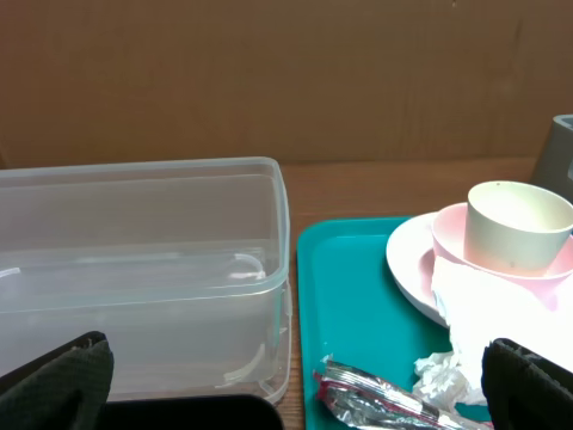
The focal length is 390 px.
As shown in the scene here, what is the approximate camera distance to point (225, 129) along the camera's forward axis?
1.934 feet

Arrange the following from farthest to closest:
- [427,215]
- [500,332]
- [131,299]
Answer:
[427,215], [500,332], [131,299]

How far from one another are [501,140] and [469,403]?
1.643 ft

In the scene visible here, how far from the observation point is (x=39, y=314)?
0.24 meters

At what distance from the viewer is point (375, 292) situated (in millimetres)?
348

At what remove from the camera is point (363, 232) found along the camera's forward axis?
16.94 inches

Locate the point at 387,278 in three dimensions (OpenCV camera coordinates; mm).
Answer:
(95, 60, 362)

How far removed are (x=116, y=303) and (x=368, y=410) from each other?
6.34 inches

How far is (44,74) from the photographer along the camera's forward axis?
54.9cm

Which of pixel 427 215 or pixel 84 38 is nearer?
pixel 427 215

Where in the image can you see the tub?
[96,287]

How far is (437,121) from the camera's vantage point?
58.2 cm

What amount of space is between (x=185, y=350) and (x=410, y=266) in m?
0.21

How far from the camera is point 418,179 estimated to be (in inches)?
21.41

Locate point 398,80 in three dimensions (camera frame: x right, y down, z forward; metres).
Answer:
(0.161, -0.193, 0.551)

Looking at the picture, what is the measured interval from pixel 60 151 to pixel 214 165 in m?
0.38

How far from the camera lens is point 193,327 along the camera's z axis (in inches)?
9.96

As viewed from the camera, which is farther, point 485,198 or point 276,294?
point 485,198
